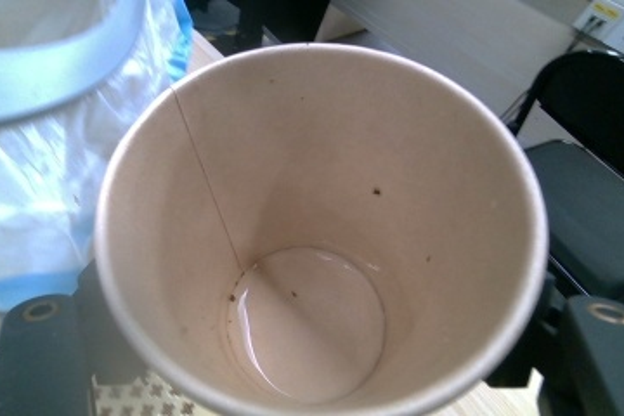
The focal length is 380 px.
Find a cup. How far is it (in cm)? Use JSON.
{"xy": [321, 229], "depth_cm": 16.7}
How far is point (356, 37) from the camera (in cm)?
210.0
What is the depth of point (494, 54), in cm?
134.2
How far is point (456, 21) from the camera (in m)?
1.385
